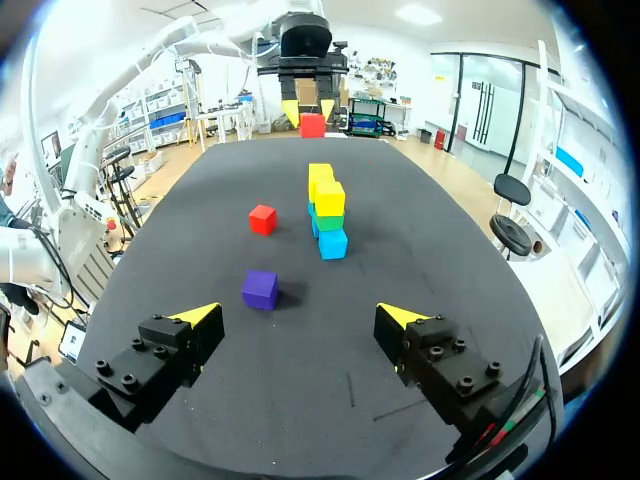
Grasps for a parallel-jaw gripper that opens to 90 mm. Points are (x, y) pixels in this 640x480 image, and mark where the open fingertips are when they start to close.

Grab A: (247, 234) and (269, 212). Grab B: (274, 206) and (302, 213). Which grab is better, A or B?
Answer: A

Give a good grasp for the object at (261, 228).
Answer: [[239, 228], [287, 220]]

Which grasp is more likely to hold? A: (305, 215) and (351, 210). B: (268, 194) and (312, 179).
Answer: A

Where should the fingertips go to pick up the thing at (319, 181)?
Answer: [[297, 202], [346, 194]]

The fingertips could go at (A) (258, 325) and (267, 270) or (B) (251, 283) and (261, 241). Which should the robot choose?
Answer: A

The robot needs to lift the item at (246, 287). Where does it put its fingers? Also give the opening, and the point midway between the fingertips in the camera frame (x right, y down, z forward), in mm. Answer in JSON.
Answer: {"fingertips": [[240, 291], [286, 299]], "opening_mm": 53, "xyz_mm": [-47, 68, 219]}

